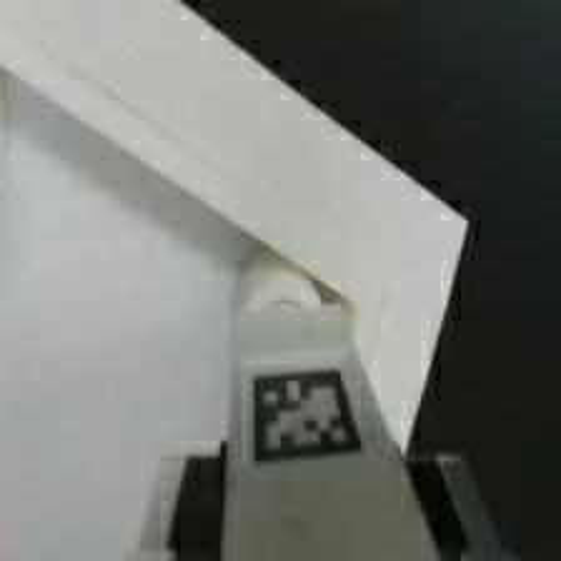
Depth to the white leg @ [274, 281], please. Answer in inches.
5.0

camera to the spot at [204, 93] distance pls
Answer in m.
0.112

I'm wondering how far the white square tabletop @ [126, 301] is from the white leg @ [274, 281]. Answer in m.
0.059

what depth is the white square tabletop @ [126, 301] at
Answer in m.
0.147

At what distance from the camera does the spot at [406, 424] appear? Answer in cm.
13.2

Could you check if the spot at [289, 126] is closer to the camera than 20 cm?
Yes.

